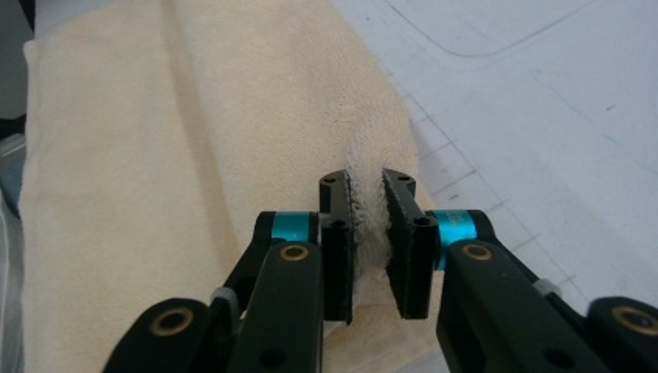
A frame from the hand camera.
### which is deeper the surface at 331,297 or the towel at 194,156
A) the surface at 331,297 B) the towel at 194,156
B) the towel at 194,156

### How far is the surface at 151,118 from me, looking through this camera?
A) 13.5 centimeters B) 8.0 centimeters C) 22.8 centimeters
C) 22.8 centimeters

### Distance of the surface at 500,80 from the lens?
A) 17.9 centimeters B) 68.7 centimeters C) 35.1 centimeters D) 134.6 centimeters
A) 17.9 centimeters

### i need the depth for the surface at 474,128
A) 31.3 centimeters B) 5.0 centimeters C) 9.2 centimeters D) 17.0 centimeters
D) 17.0 centimeters

